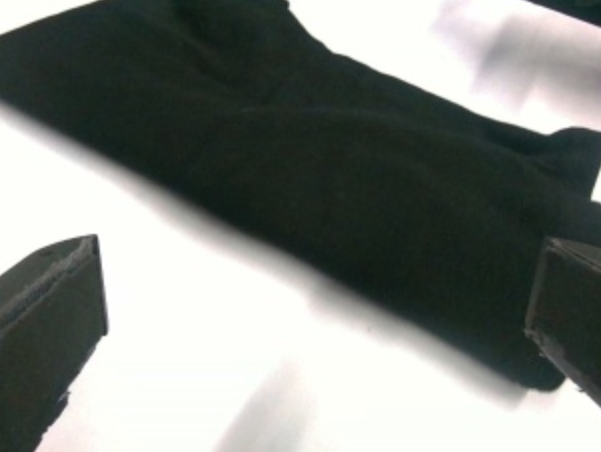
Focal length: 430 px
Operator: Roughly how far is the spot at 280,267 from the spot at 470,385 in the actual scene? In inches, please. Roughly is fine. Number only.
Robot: 4
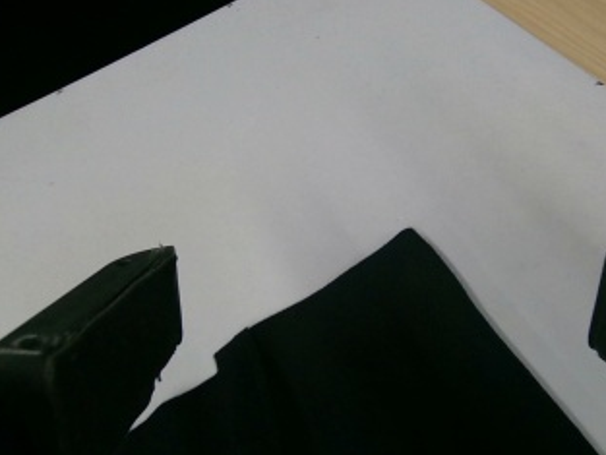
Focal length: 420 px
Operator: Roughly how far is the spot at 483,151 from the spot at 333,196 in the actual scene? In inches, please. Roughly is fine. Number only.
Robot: 3
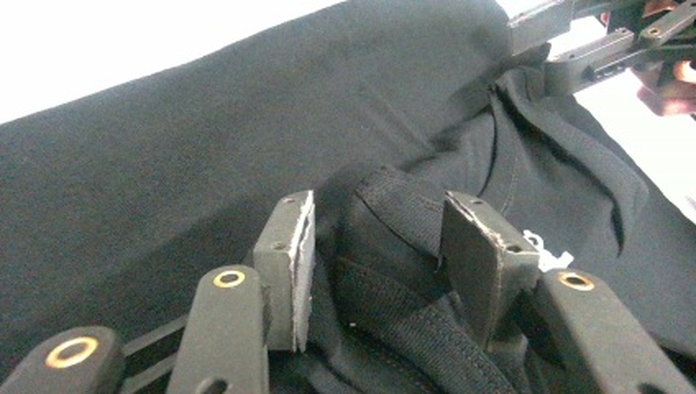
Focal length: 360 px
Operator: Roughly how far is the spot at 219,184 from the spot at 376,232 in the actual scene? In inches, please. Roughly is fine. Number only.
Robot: 2
